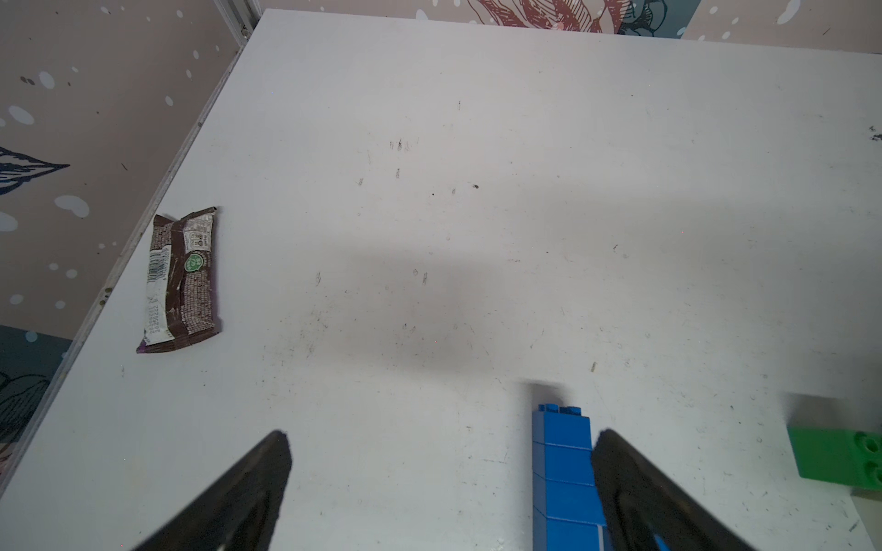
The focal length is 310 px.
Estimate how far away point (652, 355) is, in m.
0.258
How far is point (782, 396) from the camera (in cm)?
24.6
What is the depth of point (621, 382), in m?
0.251
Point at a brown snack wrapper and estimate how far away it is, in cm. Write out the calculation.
Pixel: (179, 314)
Edges: (176, 221), (177, 349)
Span in the image = sqrt((177 - 176)**2 + (349 - 221)**2) = 128 px
Real span ~ 11.2 cm
Depth = focal length * real span / span in the image = 310 * 11.2 / 128 = 27.1 cm
